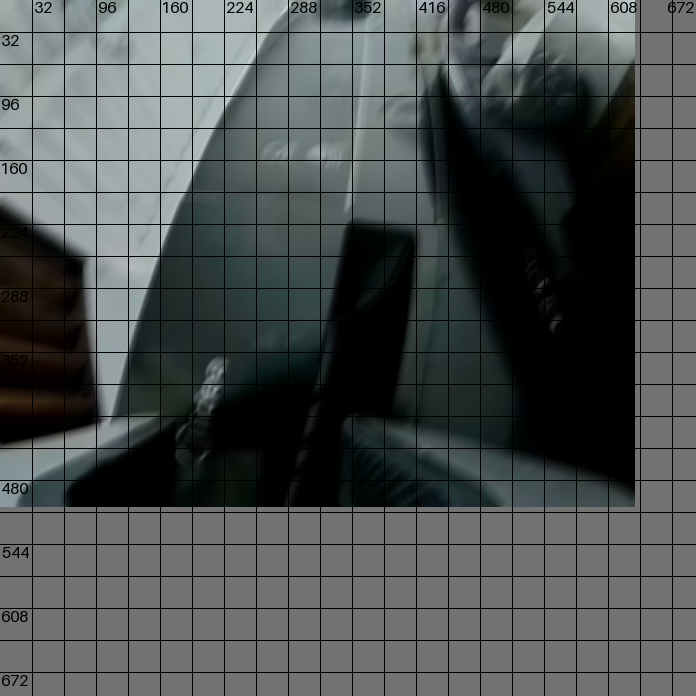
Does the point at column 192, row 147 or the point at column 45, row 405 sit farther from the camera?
the point at column 192, row 147
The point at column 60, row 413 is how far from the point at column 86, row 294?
0.88 m
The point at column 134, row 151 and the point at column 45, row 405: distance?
2.20 m
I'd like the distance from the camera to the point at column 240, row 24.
3.72 m
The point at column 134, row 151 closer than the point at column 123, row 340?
no
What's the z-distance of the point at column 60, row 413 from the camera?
0.95 m
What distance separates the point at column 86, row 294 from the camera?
1.55 m
